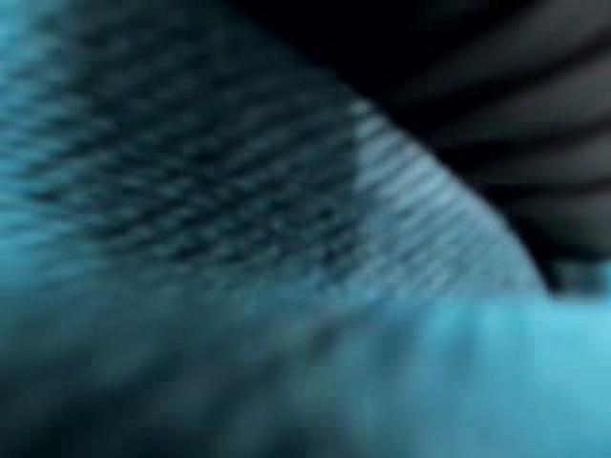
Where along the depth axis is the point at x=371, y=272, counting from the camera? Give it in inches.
Estimated at 2.5in.
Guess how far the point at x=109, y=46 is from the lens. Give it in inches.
3.8in.
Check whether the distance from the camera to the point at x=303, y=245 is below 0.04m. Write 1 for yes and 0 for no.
0
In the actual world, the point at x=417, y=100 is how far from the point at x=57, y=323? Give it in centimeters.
Around 10.8cm.
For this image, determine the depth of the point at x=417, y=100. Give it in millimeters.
Close to 51mm.
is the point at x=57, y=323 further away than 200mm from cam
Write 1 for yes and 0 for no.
0
